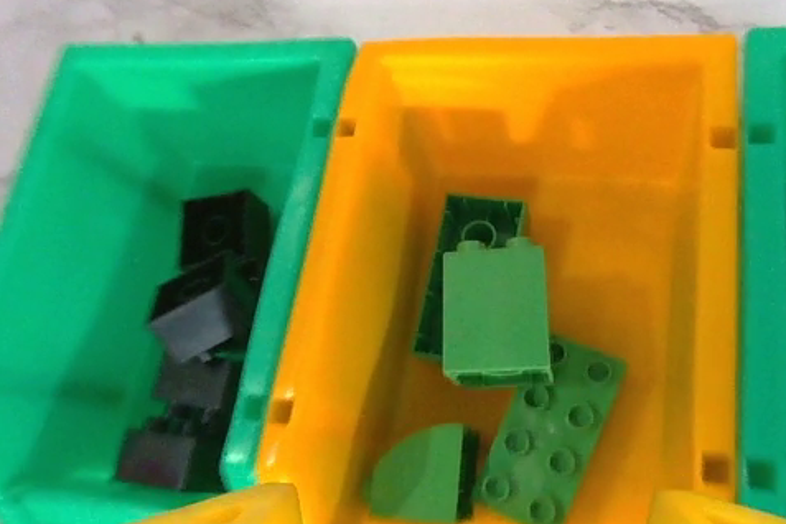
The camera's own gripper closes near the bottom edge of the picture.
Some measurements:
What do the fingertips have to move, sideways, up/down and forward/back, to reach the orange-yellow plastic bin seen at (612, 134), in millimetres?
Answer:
I can touch the orange-yellow plastic bin seen at (612, 134) with my fingertips by moving 48 millimeters right, 20 millimeters up and 160 millimeters forward.
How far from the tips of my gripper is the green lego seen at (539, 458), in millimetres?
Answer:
From the end effector fingertips to the green lego seen at (539, 458) it is 126 millimeters.
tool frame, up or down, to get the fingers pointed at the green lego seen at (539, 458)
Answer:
In gripper coordinates, the vertical direction toward the green lego seen at (539, 458) is down.
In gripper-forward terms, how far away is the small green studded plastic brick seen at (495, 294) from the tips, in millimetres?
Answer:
Ignoring sideways offset, the small green studded plastic brick seen at (495, 294) is ahead of the fingertips along the gripper's axis by 106 millimeters.
